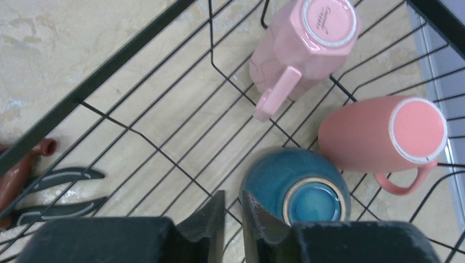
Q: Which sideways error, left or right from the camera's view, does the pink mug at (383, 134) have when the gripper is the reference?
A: Right
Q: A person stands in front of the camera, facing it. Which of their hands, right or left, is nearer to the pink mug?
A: Left
